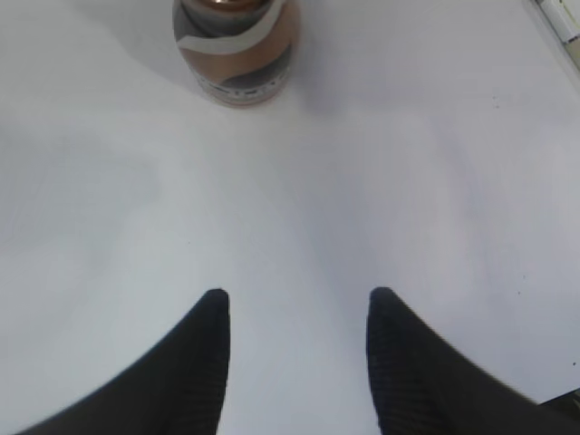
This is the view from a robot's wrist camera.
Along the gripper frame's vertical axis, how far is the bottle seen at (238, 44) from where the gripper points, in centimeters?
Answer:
6.7 centimeters up.
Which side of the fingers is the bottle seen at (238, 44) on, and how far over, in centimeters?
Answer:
2.4 centimeters to the left.
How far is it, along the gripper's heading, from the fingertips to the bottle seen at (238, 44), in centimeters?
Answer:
About 8.6 centimeters.
